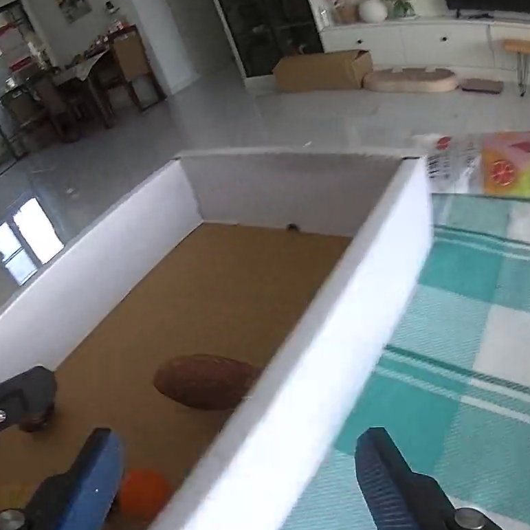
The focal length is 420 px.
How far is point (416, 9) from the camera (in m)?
1.997
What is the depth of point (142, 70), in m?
3.584
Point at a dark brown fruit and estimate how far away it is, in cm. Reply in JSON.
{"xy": [197, 381], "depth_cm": 30.8}
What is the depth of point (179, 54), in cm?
374.6
